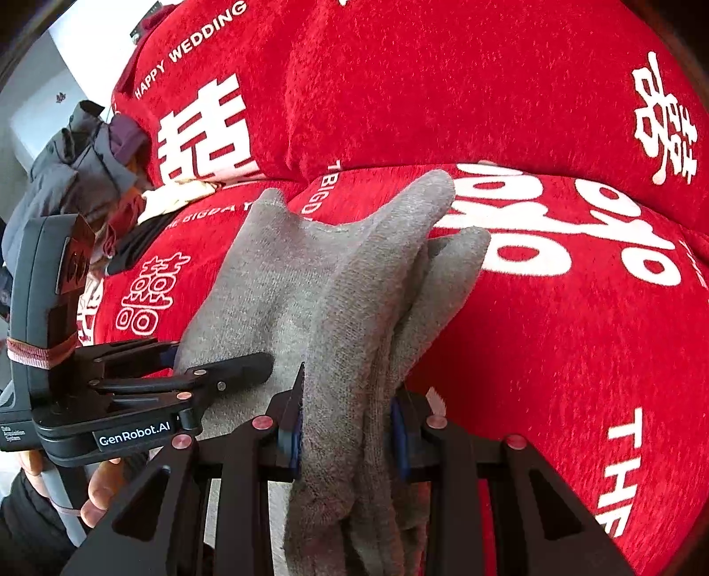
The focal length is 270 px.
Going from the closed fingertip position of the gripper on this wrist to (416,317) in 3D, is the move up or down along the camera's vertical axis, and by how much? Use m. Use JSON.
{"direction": "up", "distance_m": 0.030}

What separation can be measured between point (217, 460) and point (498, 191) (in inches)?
14.76

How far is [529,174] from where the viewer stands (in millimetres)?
292

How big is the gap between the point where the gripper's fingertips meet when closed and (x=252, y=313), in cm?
7.4

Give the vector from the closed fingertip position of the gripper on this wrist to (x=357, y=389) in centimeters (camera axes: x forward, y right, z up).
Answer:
(-4.1, 0.2, 0.7)

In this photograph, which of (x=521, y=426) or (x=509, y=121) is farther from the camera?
(x=509, y=121)

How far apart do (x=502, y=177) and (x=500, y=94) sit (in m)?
0.120

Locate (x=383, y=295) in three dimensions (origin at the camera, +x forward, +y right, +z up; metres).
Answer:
(0.094, 0.012, 0.002)

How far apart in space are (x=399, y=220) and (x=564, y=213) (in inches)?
11.01

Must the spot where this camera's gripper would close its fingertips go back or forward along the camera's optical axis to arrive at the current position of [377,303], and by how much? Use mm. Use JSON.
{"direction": "back", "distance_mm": 36}

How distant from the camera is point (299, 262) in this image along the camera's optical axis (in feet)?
0.611

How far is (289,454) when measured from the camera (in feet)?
0.232

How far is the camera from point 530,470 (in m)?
0.053

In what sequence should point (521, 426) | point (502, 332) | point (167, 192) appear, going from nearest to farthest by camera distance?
point (521, 426) < point (502, 332) < point (167, 192)

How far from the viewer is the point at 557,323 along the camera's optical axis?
170 millimetres

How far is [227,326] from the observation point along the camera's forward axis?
15.6 cm

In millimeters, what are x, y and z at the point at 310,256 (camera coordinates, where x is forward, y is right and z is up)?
(189, -26, 32)

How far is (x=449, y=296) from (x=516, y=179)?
0.305 m

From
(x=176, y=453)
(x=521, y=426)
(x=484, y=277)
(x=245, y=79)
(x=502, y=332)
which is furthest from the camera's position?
(x=245, y=79)

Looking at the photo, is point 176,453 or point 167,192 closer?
point 176,453

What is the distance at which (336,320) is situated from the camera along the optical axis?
93 mm

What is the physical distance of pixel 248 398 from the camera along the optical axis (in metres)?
0.138

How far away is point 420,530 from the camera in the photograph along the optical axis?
0.277ft

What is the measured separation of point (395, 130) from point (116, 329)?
59.0cm

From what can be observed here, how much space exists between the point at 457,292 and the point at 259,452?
0.332 feet

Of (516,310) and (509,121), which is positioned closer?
(516,310)

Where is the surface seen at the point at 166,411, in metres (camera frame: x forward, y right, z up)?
(0.083, -0.071, -0.043)
